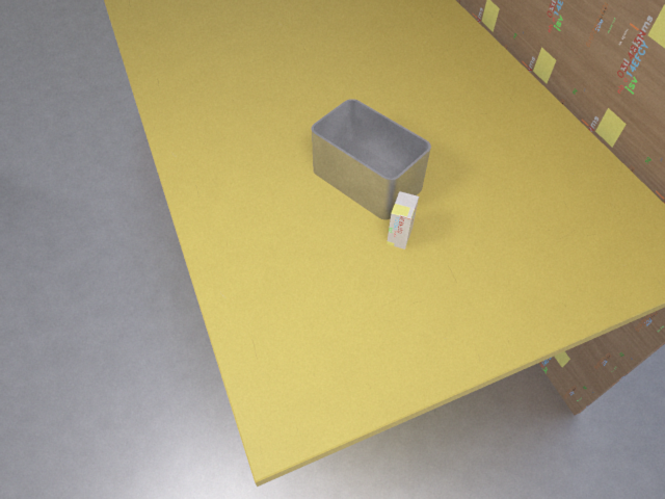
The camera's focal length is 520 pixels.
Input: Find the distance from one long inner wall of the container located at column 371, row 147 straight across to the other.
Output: 113 millimetres.
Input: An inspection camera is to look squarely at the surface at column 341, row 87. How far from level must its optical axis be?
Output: 90 degrees.
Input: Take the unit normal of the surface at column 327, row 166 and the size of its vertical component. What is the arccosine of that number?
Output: 90 degrees.
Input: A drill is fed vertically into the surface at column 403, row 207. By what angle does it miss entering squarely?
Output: 0 degrees.
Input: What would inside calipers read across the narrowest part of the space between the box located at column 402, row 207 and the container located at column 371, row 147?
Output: 12 millimetres.
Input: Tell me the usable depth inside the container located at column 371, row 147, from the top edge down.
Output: 102 millimetres.
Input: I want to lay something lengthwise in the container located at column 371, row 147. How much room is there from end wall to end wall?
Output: 187 millimetres.
